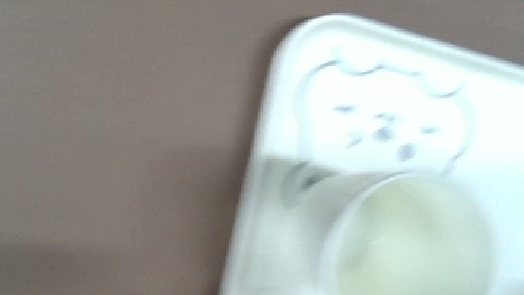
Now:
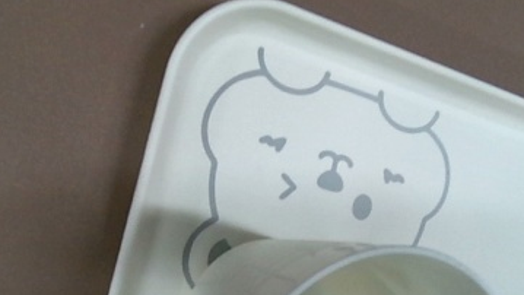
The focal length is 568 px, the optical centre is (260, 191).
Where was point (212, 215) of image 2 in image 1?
[303, 160]
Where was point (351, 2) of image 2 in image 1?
[396, 6]
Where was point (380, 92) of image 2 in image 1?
[417, 72]
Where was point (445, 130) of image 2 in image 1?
[467, 95]
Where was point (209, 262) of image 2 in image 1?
[303, 190]
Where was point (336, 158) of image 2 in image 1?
[387, 118]
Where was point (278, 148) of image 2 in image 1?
[346, 113]
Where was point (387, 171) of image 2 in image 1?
[423, 126]
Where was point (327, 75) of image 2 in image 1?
[381, 61]
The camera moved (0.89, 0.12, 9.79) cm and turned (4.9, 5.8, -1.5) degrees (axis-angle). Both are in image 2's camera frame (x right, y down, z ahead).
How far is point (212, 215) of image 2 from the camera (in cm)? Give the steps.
In image 1: (303, 160)
Lens distortion: small
Without the rotation = (303, 160) rotated by (-4.9, -5.8, 1.5) degrees = (246, 209)
Parallax in x = 246 − 212 = 34 px
Pixels from centre = 246 − 260 = -14 px
Depth = (focal length × move right − pixels from centre × move ahead) / parallax = (568 × 0.89 − (-14) × 9.79) / 34 = (505.52 − (-137.06)) / 34 = 642.58 / 34 = 18.9 cm
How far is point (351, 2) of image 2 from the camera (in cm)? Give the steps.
In image 1: (396, 6)
Lens distortion: small
Without the rotation = (396, 6) rotated by (-4.9, -5.8, 1.5) degrees = (338, 64)
Parallax in y = 64 − 2 = 62 px
Pixels from centre = 64 − 191 = -127 px
Depth = (focal length × move down − pixels from centre × move ahead) / parallax = (568 × 0.12 − (-127) × 9.79) / 62 = (68.16 − (-1243.33)) / 62 = 1311.49 / 62 = 21.2 cm
